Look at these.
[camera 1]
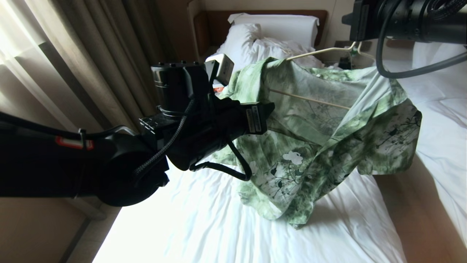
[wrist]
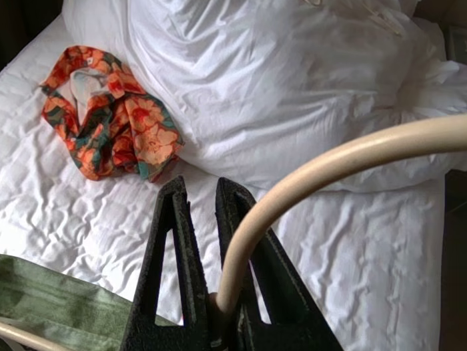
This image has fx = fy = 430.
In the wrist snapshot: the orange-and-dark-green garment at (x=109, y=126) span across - 24 cm
